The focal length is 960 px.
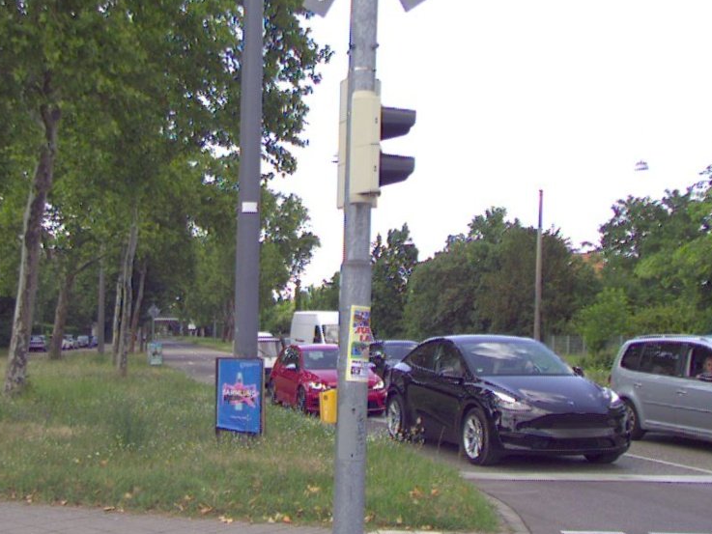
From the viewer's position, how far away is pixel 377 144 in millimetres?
6317

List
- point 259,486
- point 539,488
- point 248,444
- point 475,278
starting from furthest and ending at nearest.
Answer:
point 475,278 > point 248,444 > point 539,488 > point 259,486

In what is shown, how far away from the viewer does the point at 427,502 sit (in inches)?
332

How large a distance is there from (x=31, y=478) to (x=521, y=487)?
500 cm

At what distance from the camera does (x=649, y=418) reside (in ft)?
50.6

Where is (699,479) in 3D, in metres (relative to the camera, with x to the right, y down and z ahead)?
(3.76, 2.29, 11.26)

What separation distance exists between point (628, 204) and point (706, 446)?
2595 inches

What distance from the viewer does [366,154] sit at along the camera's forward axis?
5706mm

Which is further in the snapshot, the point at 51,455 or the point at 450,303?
the point at 450,303

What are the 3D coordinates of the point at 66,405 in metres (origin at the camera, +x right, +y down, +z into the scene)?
(-5.01, 2.28, 15.93)

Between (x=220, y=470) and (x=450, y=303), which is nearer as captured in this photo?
(x=220, y=470)

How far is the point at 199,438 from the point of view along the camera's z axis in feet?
42.0

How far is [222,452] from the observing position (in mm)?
10670

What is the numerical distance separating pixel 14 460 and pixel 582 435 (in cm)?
667

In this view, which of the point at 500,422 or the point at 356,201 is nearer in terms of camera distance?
the point at 356,201

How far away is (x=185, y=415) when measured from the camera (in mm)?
15080

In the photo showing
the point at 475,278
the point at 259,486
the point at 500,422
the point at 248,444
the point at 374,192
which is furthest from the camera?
the point at 475,278

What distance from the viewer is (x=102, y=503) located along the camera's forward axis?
824 centimetres

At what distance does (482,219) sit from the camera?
256 ft

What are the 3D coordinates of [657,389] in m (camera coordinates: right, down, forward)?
(4.46, 1.82, 15.28)

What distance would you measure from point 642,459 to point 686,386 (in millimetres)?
2127

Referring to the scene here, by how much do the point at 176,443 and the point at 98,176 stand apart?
15.1 meters

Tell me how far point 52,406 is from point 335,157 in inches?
836
